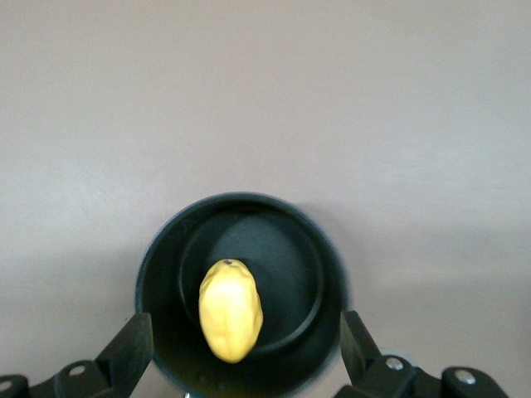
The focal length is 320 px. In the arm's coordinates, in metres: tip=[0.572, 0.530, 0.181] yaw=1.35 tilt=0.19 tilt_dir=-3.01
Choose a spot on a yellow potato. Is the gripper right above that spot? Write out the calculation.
Yellow potato: pixel (231, 315)
Going straight down, the gripper lands at: (267, 266)
Offset right in the picture ≈ -0.026 m
Offset up in the picture ≈ -0.030 m
Picture right, in the arm's axes = (cos(yaw), sin(yaw)) = (cos(1.35), sin(1.35)) = (0.219, 0.976)
Picture up, in the arm's axes = (-sin(yaw), cos(yaw)) = (-0.976, 0.219)
Move = offset right × picture right + offset up × picture up = -0.026 × (0.219, 0.976) + (-0.030) × (-0.976, 0.219) = (0.024, -0.032) m
New position = tip + move = (0.572, 0.530) + (0.024, -0.032) = (0.596, 0.498) m
Distance to move = √(0.024² + (-0.032)²) = 0.040 m
Lined up (within 0.02 m)? 0.040 ≥ 0.02, so no
